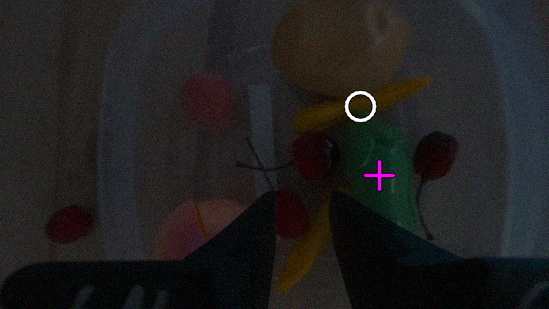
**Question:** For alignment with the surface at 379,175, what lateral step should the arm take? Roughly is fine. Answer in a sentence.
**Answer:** The side offset from the fingertips to the surface at 379,175 works out to 3 centimetres to the right.

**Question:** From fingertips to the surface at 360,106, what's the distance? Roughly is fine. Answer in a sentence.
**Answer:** The distance from the fingertips to the surface at 360,106 is 6 centimetres.

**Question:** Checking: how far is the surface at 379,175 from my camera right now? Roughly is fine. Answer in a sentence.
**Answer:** Looking through the camera, the surface at 379,175 is about 12 centimetres away.

